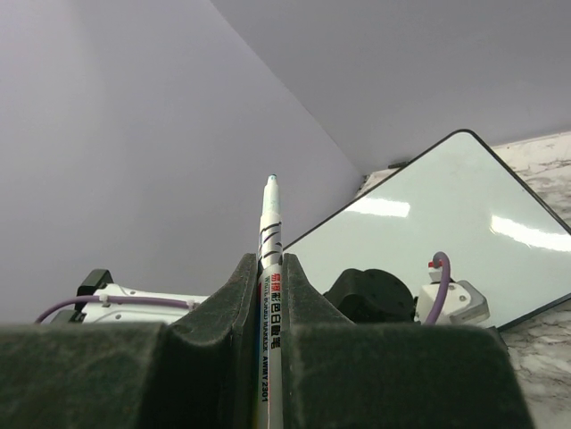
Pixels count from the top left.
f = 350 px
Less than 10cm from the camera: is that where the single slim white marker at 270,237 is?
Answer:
No
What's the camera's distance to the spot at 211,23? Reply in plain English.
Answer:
Around 88.4cm.
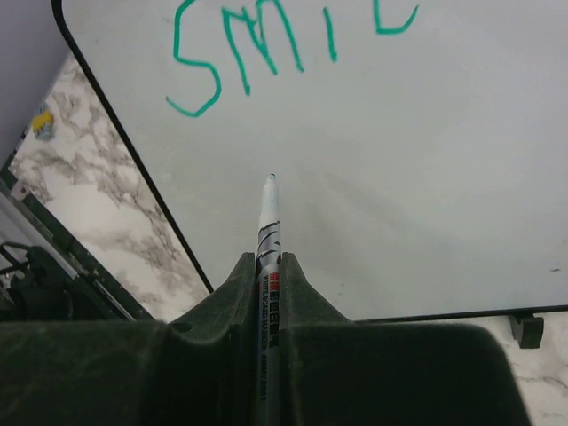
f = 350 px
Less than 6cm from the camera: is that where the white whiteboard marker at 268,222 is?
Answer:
No
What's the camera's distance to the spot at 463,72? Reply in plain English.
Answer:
Around 18.2cm.
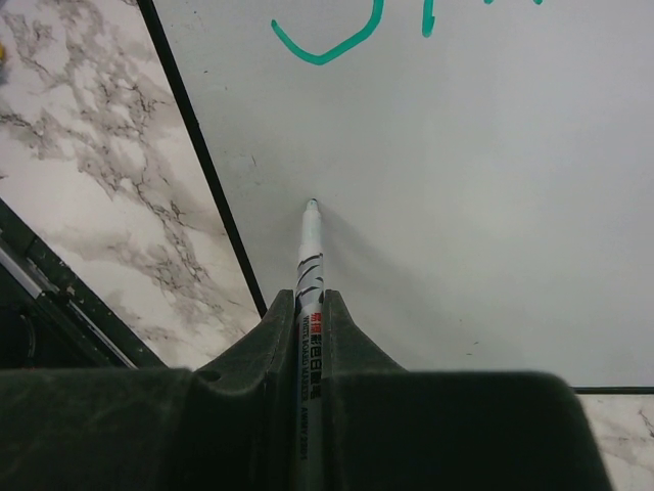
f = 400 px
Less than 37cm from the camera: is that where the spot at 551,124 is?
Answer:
Yes
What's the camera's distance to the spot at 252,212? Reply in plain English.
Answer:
Around 19.4cm.
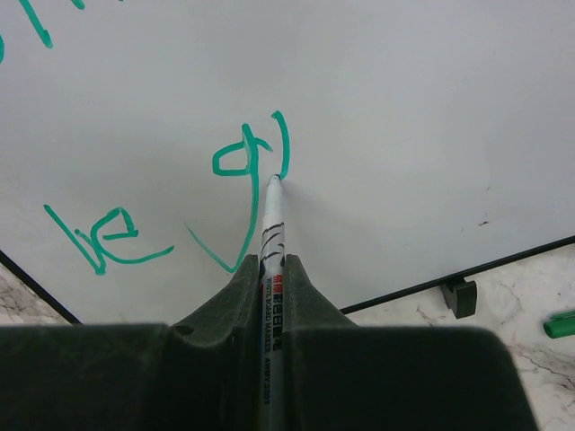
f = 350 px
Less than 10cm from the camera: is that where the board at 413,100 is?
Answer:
No
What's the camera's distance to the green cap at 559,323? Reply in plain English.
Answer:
Around 23.4cm.
